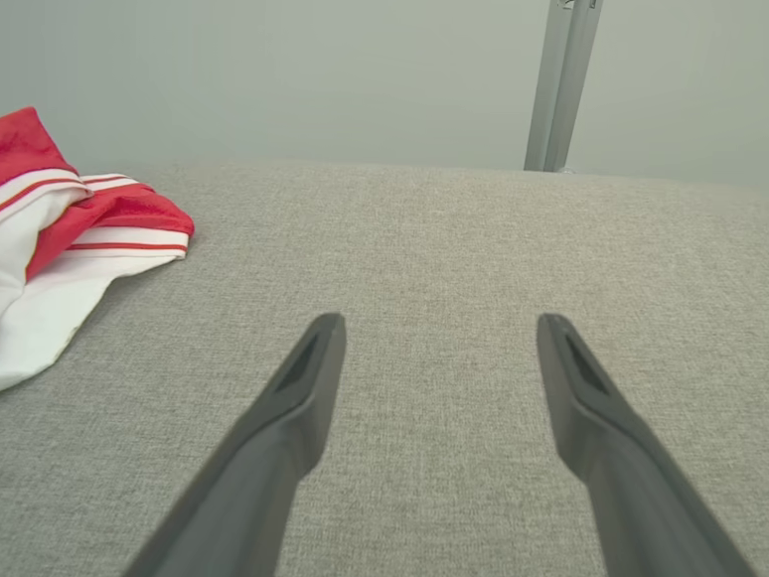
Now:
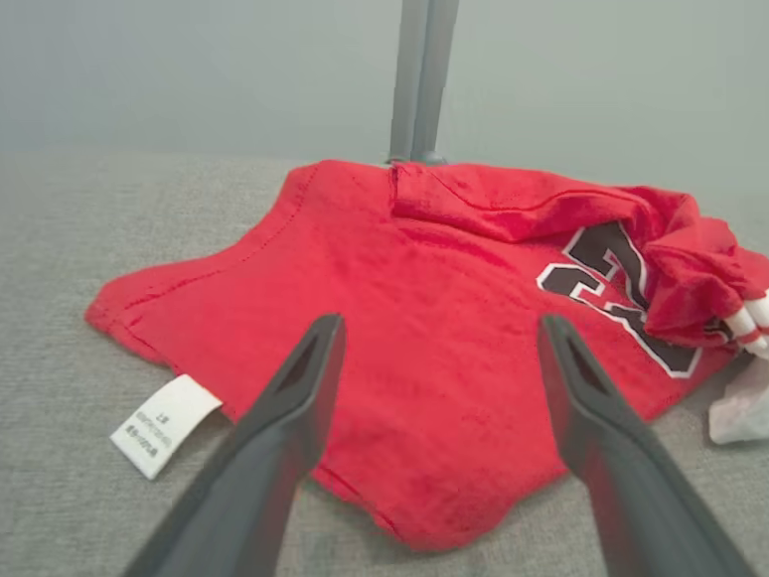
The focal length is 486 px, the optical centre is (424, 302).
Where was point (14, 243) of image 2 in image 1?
[279, 217]
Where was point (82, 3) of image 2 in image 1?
[281, 44]
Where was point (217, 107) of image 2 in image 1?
[378, 128]
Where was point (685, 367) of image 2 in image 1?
moved
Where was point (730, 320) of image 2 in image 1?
moved
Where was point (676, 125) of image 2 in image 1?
out of view
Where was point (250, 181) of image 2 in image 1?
[433, 179]
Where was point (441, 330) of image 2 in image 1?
moved
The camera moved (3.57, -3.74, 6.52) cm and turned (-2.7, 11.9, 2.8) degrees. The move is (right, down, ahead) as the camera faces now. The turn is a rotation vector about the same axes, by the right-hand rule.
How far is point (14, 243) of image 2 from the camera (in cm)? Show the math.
Same point in image 1: (279, 217)
Lens distortion: too large to triangulate
Depth ~ 23.2 cm
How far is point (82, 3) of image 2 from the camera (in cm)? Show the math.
Same point in image 1: (281, 44)
Lens distortion: too large to triangulate
Depth ~ 50.7 cm
